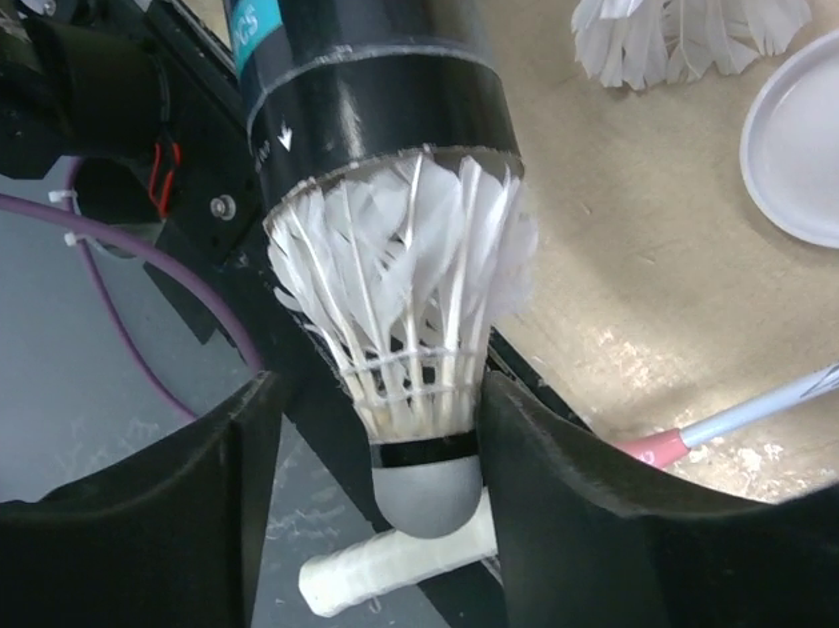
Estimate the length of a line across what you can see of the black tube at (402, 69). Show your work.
Physical size ≈ 5.9 cm
Opposite edges: (244, 100), (489, 53)
Size in pixels = √((489 − 244)² + (100 − 53)²) = 249 px
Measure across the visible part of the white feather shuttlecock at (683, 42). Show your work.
Physical size ≈ 6.6 cm
Opposite edges: (576, 42), (790, 42)
Size in pixels = 790 − 576 = 214 px
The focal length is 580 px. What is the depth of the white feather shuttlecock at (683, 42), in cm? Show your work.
Distance from the camera = focal length × physical size ÷ size in pixels = 580 × 6.6 ÷ 214 = 17.9 cm
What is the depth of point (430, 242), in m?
0.125
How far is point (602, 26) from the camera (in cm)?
18.5
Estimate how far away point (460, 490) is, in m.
0.132
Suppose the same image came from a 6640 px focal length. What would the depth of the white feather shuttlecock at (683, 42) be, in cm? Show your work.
Distance from the camera = focal length × physical size ÷ size in pixels = 6640 × 6.6 ÷ 214 = 204.8 cm
